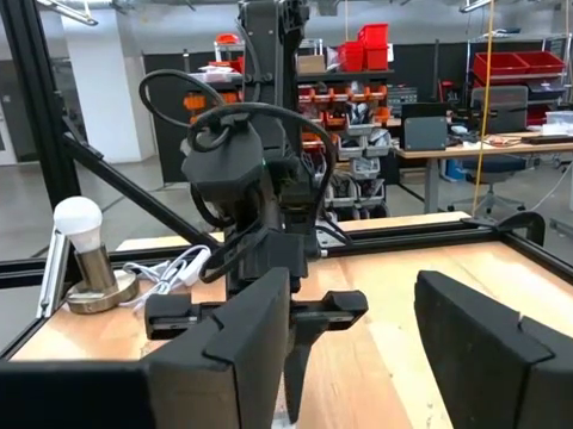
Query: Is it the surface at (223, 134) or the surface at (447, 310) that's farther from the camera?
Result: surface at (223, 134)
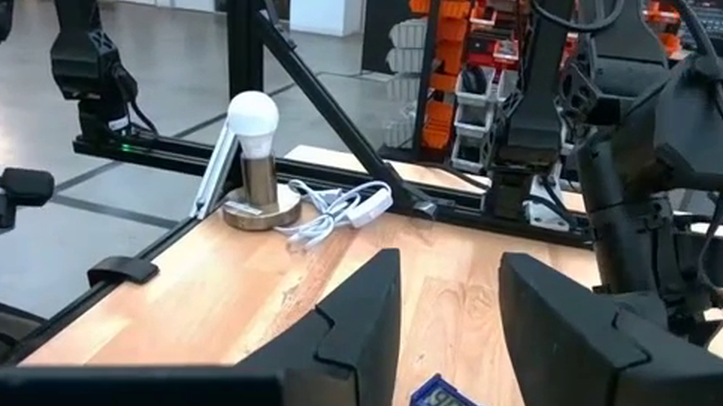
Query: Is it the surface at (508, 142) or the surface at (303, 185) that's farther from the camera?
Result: surface at (303, 185)
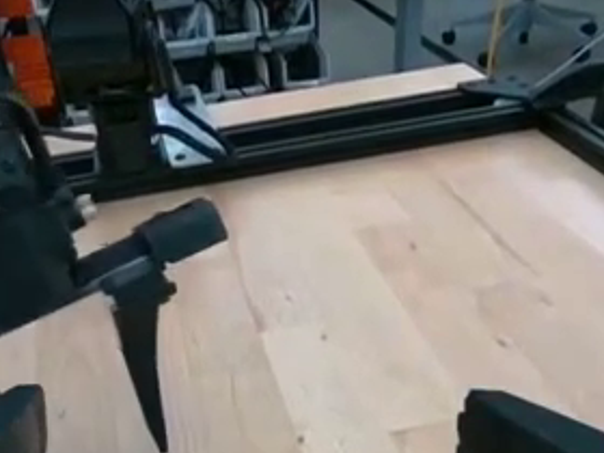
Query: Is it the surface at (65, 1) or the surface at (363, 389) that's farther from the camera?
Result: surface at (65, 1)
